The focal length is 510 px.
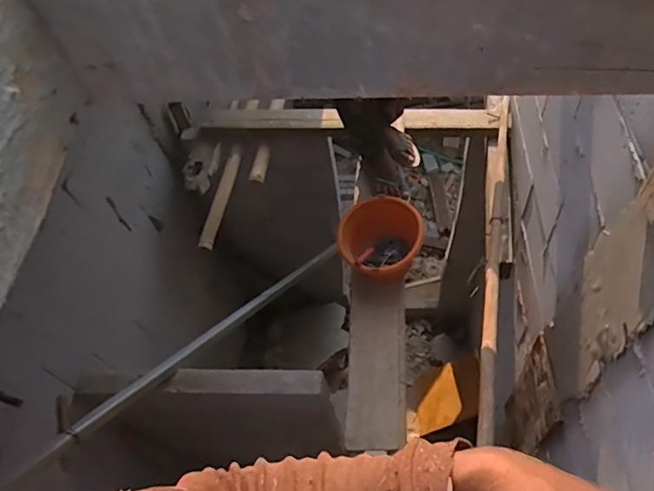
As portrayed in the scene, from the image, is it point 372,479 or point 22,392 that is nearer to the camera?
point 372,479

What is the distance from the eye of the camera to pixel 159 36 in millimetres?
571

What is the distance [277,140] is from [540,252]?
110.1cm

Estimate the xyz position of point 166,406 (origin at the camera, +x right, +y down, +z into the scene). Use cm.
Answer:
(-48.0, 49.0, 162.5)

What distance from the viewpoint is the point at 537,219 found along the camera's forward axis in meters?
1.654

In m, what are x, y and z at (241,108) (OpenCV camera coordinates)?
(-0.357, -0.588, 2.227)

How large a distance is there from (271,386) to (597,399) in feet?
3.048

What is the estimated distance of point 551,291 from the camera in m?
1.458

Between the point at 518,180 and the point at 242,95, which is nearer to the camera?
the point at 242,95

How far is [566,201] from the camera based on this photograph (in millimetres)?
1323

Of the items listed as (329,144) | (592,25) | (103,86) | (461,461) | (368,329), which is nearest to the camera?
(461,461)

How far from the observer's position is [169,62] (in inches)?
23.59

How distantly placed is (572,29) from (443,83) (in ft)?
0.488

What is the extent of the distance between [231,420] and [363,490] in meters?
1.414

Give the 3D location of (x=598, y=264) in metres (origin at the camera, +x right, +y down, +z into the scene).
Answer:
(0.610, 0.042, 1.079)

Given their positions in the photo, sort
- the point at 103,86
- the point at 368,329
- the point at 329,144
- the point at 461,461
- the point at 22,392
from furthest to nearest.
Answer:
1. the point at 329,144
2. the point at 22,392
3. the point at 368,329
4. the point at 103,86
5. the point at 461,461

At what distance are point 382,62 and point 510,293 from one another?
1641 mm

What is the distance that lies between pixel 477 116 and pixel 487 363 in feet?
4.195

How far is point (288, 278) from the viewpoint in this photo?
221.5 cm

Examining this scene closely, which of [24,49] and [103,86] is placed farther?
[103,86]

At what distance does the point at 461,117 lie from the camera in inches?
75.06

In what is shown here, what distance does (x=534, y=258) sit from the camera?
163.3cm

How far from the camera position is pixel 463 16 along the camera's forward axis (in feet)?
1.699
